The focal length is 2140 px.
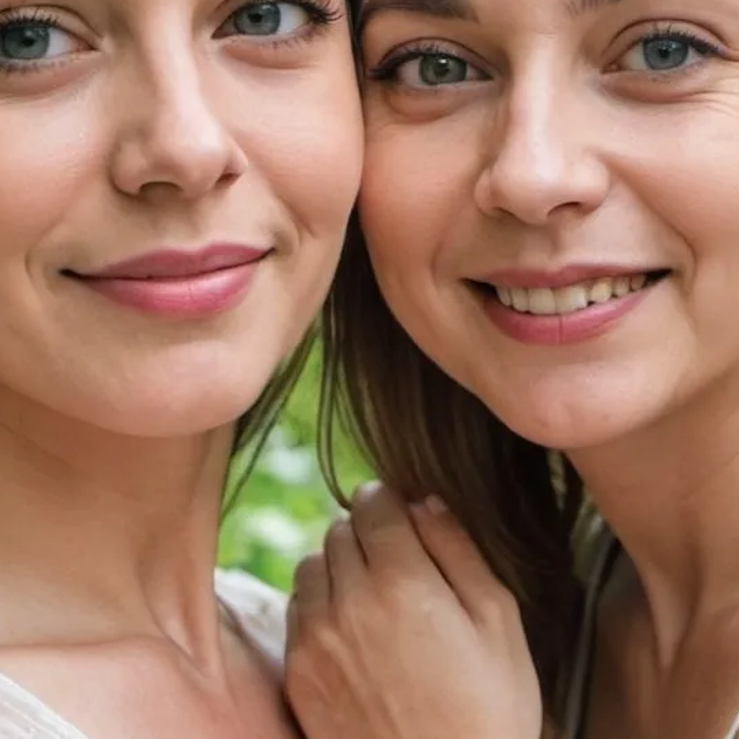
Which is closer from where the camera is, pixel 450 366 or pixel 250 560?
pixel 450 366

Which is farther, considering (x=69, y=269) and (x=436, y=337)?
(x=436, y=337)

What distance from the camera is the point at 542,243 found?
2.16 m

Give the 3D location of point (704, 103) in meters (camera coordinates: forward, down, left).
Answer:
(2.13, -0.26, -0.33)

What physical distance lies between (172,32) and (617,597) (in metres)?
1.10

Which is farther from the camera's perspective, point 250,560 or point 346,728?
point 250,560

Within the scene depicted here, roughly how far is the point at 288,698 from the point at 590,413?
487 millimetres

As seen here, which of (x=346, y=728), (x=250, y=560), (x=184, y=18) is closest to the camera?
(x=184, y=18)

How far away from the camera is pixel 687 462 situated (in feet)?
7.86

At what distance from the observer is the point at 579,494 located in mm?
2791

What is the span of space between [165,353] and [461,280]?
0.41 m

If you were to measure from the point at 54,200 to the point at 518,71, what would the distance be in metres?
0.50

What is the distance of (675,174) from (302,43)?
15.5 inches

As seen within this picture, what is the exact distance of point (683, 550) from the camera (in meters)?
2.49

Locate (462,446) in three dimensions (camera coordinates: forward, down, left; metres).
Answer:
(2.69, 0.10, -0.12)

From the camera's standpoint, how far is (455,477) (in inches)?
106

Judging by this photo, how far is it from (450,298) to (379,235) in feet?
0.33

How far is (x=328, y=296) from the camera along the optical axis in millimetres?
2676

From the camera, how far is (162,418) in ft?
6.57

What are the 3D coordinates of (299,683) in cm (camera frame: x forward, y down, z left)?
(239, 35, 8)

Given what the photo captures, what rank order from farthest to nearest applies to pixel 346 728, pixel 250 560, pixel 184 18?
pixel 250 560, pixel 346 728, pixel 184 18

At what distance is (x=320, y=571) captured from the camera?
99.0 inches

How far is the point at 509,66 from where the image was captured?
84.7 inches
